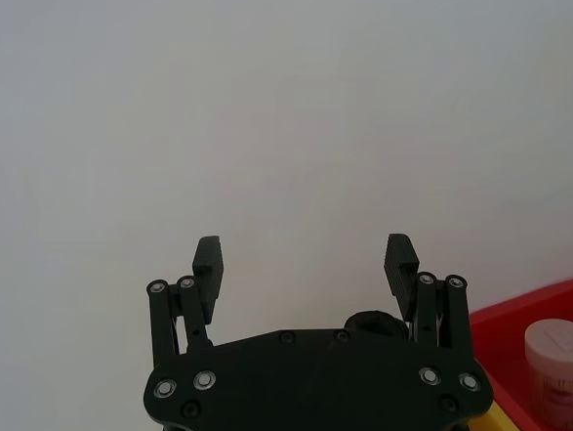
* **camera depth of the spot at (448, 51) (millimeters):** 312
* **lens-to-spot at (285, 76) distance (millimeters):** 289
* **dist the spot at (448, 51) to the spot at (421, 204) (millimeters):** 129
